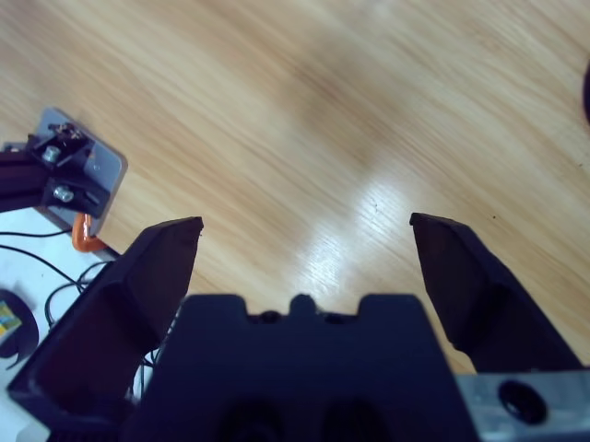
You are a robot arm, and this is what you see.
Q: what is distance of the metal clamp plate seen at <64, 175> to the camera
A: 27.9 centimeters.
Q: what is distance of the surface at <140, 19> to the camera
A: 26.1 centimeters.
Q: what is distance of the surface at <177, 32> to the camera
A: 25.9 centimeters.
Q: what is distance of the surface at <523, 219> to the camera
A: 25.4 centimeters.
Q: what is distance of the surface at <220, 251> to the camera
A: 31.2 centimeters.
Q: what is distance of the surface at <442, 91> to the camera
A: 23.8 centimeters.
